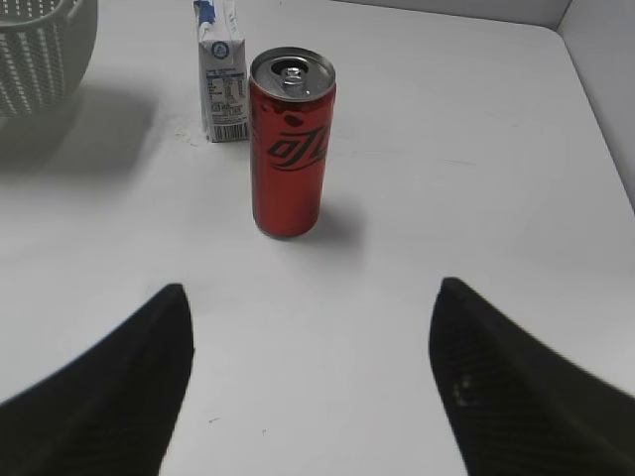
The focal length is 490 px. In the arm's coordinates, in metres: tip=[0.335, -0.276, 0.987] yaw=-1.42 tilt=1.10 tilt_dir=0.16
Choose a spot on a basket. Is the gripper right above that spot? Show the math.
Basket: pixel (47, 35)
Where the gripper would land: below the image
Error right in the image ~ -0.177 m
Error up in the image ~ 0.252 m
Image right, in the arm's axes = (cos(yaw), sin(yaw)) = (cos(-1.42), sin(-1.42)) = (0.150, -0.989)
Image up, in the arm's axes = (-sin(yaw), cos(yaw)) = (0.989, 0.150)
Move = error right * image right + error up * image up = -0.177 * (0.150, -0.989) + 0.252 * (0.989, 0.150) = (0.223, 0.213) m
Goal = tip + move = (0.335, -0.276) + (0.223, 0.213) = (0.558, -0.063) m
Length of the move = sqrt(0.223**2 + 0.213**2) = 0.308 m
Lined up (within 0.02 m)? 0.308 >= 0.02, so no
